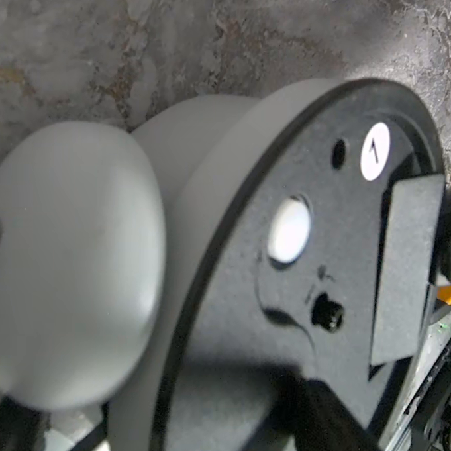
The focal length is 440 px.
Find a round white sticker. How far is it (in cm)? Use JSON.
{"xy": [373, 156], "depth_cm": 9.7}
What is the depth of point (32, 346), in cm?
6.8
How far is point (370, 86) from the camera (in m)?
0.090
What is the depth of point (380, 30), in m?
0.192
